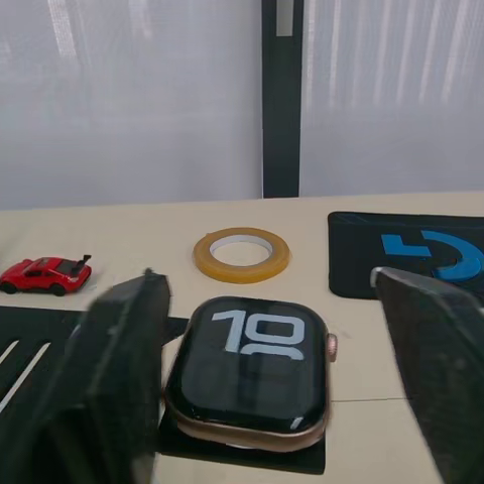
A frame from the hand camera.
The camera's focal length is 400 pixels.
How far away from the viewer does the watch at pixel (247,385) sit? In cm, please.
8.9 centimeters.
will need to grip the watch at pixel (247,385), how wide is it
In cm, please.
3.6 centimeters.
